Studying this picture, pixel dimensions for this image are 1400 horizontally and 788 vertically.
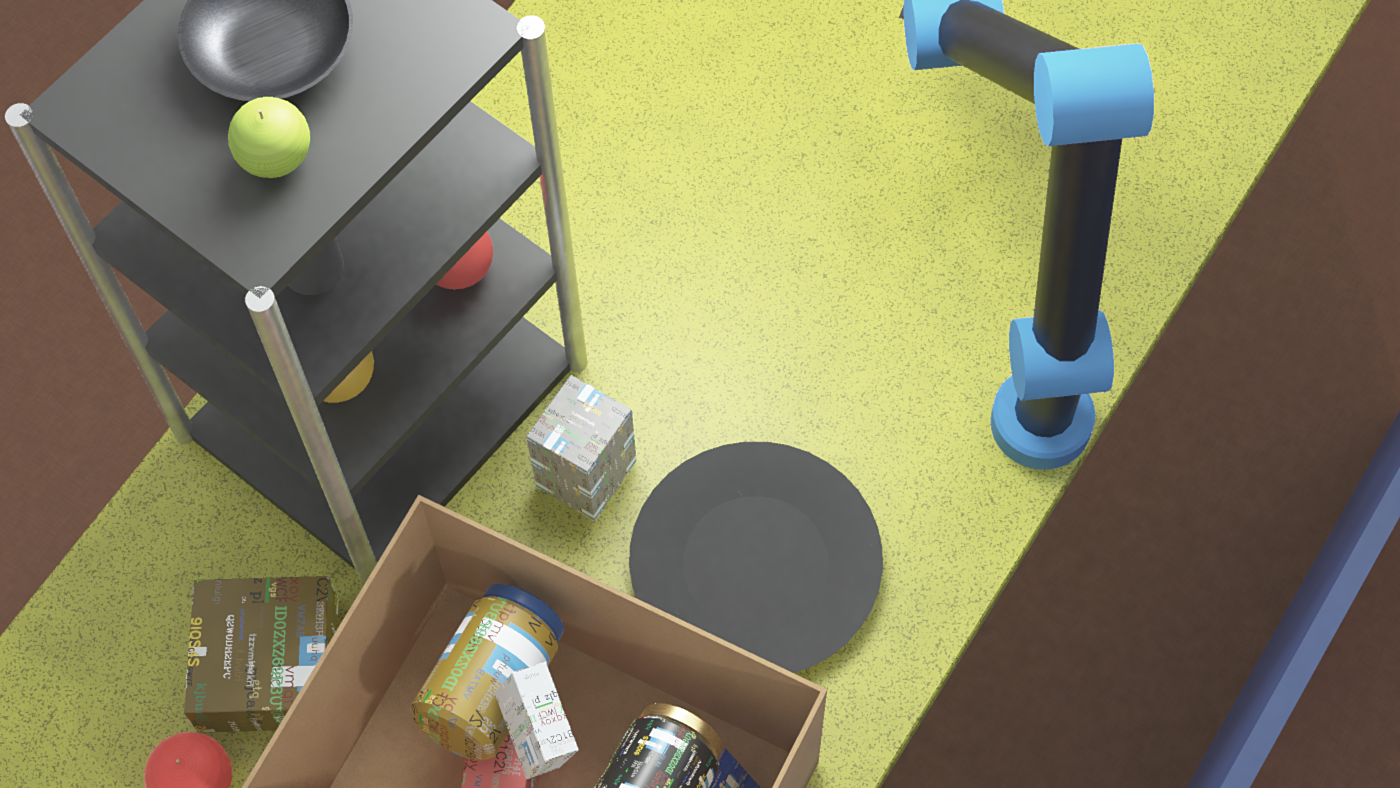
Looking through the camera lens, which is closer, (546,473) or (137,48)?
(137,48)

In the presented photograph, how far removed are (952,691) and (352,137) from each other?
1640 millimetres

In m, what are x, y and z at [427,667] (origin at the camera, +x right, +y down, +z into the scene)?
(-0.260, 0.261, 2.193)

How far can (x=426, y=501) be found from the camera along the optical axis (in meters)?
2.03

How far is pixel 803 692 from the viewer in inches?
77.80

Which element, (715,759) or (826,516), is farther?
(826,516)

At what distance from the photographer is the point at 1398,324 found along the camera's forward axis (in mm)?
3384

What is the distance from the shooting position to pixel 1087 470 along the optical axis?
10.794 feet

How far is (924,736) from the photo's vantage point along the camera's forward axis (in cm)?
312.5

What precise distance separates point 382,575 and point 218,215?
42.4 cm

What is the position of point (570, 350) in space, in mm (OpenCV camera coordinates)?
(-129, -43, 2285)

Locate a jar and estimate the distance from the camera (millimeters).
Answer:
(482,667), 2007 millimeters

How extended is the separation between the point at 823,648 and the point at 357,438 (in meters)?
0.48

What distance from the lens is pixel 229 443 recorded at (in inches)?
89.81

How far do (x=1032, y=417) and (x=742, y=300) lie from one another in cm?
33.1

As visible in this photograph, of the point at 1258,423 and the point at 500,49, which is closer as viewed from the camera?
the point at 500,49

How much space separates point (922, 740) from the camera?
312.3cm

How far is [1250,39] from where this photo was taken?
8.166 ft
